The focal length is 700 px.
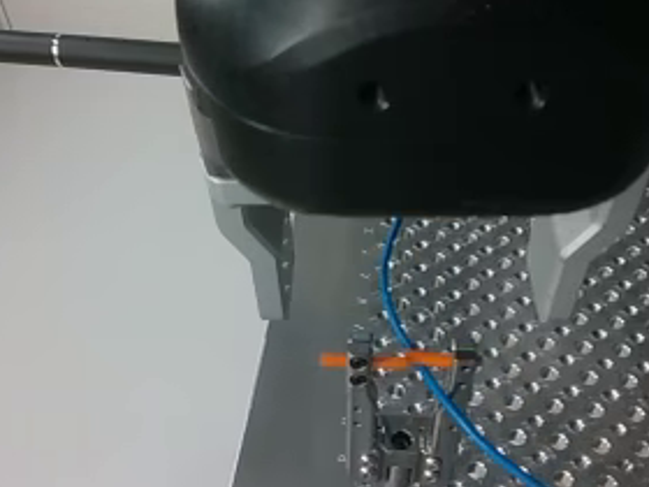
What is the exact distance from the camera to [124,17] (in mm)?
1869

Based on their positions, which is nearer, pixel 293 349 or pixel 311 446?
pixel 311 446

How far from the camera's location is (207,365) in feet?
3.967

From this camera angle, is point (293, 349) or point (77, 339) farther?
point (77, 339)

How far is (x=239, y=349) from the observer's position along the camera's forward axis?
1234 millimetres

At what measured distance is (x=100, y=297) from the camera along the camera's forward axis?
133.5 cm

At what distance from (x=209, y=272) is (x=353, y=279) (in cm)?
99.4

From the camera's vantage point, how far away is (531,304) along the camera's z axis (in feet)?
1.300

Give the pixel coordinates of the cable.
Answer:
(385,284)

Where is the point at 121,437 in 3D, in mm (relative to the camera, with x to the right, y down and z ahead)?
(-314, 301, 1106)

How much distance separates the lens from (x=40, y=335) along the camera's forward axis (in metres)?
1.267

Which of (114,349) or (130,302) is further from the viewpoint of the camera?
(130,302)

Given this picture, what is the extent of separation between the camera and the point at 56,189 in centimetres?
157.7

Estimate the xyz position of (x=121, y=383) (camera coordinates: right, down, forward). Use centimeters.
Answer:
(-33.5, 23.3, 118.2)

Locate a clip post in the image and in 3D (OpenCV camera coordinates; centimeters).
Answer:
(360, 374), at (0.9, 3.3, 17.5)

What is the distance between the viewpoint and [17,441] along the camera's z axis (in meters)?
1.103

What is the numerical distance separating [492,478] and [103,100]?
5.514 feet

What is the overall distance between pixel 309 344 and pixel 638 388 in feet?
0.570

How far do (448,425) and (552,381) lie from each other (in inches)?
7.46
